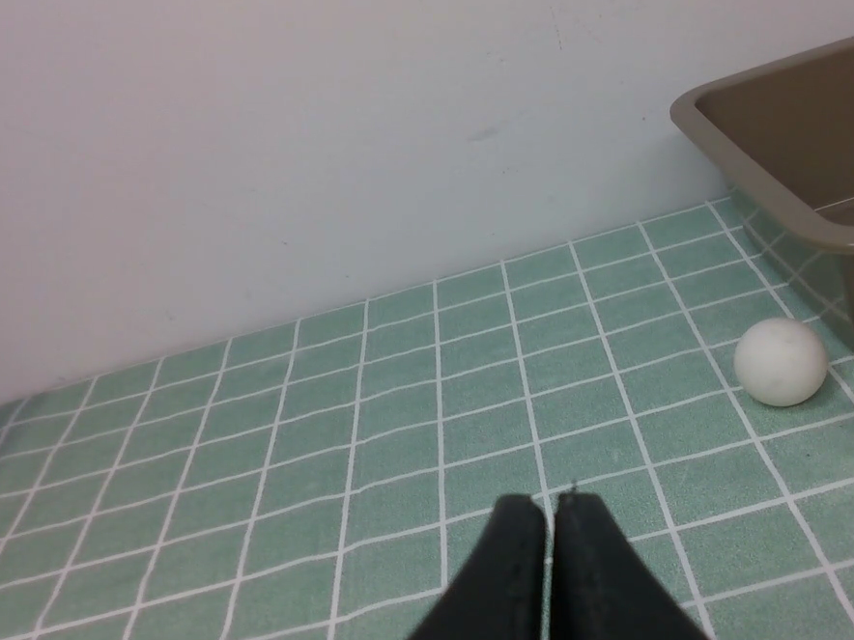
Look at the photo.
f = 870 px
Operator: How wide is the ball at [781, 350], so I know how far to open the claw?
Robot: 40 millimeters
